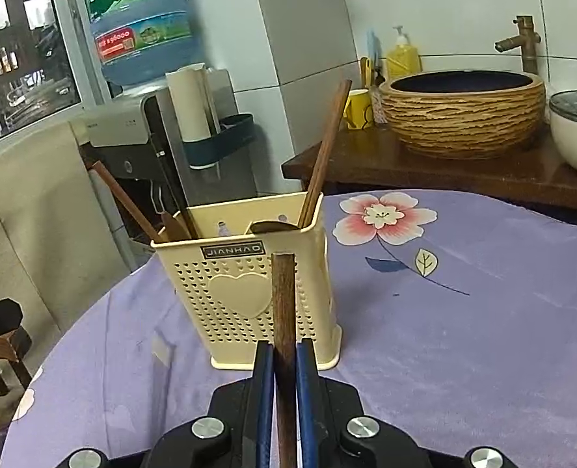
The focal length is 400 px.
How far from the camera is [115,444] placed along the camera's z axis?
1.044 feet

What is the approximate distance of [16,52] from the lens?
90.3cm

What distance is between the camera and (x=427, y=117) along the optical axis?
71.5cm

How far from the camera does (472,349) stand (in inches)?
13.21

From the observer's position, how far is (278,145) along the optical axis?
1023mm

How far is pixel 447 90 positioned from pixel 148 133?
749mm

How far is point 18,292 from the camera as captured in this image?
2.995ft

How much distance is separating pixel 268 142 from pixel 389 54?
44.0 cm

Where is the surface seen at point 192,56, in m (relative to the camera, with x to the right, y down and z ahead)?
(-0.249, -0.468, 0.954)

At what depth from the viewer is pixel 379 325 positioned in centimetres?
40.1

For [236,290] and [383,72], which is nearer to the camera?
[236,290]

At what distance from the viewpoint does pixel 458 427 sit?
10.59 inches

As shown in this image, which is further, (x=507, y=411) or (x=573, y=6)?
(x=573, y=6)

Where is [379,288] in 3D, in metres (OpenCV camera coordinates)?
(0.106, 0.063, 0.455)

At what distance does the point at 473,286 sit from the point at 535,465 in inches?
9.02

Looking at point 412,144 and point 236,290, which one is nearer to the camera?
point 236,290

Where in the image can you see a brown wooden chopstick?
(287, 429)

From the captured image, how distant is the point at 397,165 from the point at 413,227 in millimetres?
280
